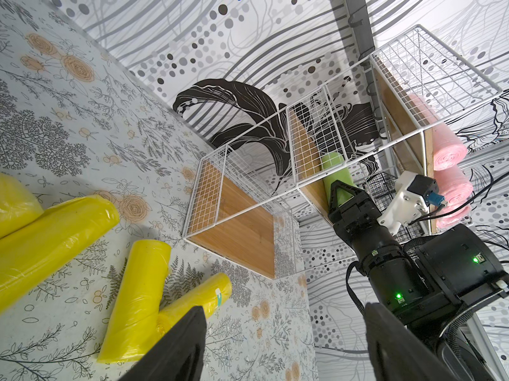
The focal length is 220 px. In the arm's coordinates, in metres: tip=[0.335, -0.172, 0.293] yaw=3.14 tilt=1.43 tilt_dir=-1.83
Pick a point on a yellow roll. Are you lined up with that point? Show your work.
Yellow roll: at (132, 337)
Going straight down, the gripper lands at: (6, 374)
Offset right in the image ≈ 0.068 m
Offset up in the image ≈ 0.034 m
Image right, in the arm's axes = (cos(yaw), sin(yaw)) = (cos(3.14), sin(3.14)) = (-1.000, 0.002)
Image up, in the arm's axes = (-sin(yaw), cos(yaw)) = (-0.002, -1.000)
Move = offset right * image right + offset up * image up = 0.068 * (-1.000, 0.002) + 0.034 * (-0.002, -1.000) = (-0.068, -0.034) m
Goal = tip + move = (0.335, -0.172) + (-0.068, -0.034) = (0.267, -0.206) m
Length of the move = sqrt((-0.068)^2 + (-0.034)^2) = 0.076 m
Lined up (within 0.02 m)? 0.076 >= 0.02, so no
